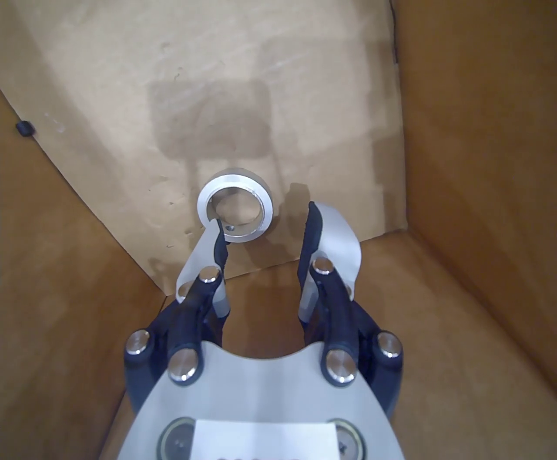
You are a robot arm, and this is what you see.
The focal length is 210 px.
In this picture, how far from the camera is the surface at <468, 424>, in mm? 65 mm
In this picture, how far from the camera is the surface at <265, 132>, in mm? 120 mm
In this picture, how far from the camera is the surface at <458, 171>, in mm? 86 mm
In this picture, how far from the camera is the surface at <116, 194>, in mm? 140 mm
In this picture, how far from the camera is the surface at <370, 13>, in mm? 91 mm
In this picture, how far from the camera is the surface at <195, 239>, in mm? 159 mm
